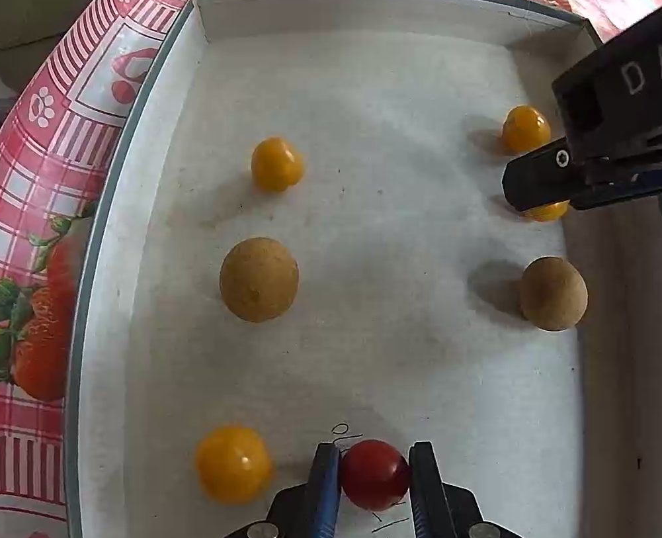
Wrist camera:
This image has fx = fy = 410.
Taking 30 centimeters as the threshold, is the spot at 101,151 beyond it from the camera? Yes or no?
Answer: No
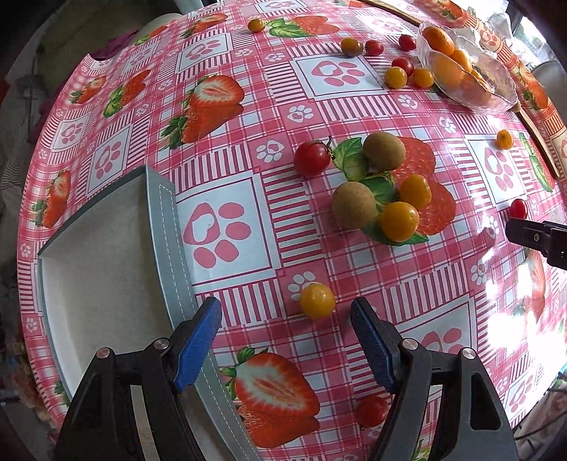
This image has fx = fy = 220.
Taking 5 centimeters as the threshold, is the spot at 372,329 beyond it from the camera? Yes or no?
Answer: Yes
